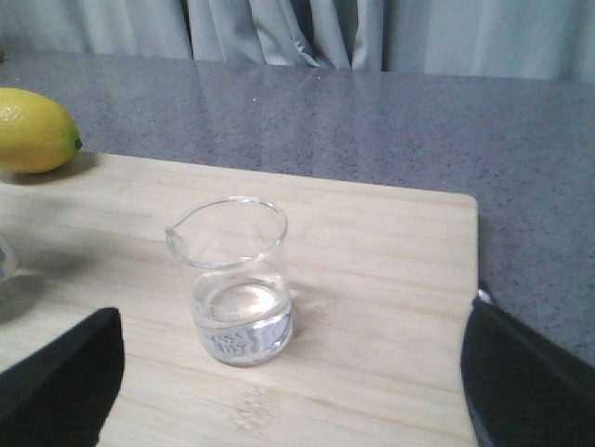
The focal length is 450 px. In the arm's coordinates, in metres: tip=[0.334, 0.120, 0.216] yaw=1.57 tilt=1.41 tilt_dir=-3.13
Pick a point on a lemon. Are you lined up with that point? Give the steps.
Lemon: at (40, 139)
Going straight down, the gripper lands: below the image
Offset right in the image ~ -0.187 m
Offset up in the image ~ 0.231 m
Image right, in the arm's axes = (cos(yaw), sin(yaw)) = (cos(1.57), sin(1.57)) = (0.001, 1.000)
Image up, in the arm's axes = (-sin(yaw), cos(yaw)) = (-1.000, 0.001)
Move = offset right * image right + offset up * image up = -0.187 * (0.001, 1.000) + 0.231 * (-1.000, 0.001) = (-0.231, -0.187) m
Goal = tip + move = (0.334, 0.120) + (-0.231, -0.187) = (0.103, -0.067) m
Distance to move = sqrt((-0.231)**2 + (-0.187)**2) = 0.297 m
Lined up (within 0.02 m)? 0.297 >= 0.02, so no
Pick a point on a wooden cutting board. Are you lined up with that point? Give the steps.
Wooden cutting board: at (383, 256)
Going straight down, the gripper lands: below the image
Offset right in the image ~ 0.041 m
Offset up in the image ~ 0.122 m
Image right, in the arm's axes = (cos(yaw), sin(yaw)) = (cos(1.57), sin(1.57)) = (0.001, 1.000)
Image up, in the arm's axes = (-sin(yaw), cos(yaw)) = (-1.000, 0.001)
Move = offset right * image right + offset up * image up = 0.041 * (0.001, 1.000) + 0.122 * (-1.000, 0.001) = (-0.122, 0.041) m
Goal = tip + move = (0.334, 0.120) + (-0.122, 0.041) = (0.212, 0.161) m
Distance to move = sqrt((-0.122)**2 + 0.041**2) = 0.129 m
Lined up (within 0.02 m)? 0.129 >= 0.02, so no
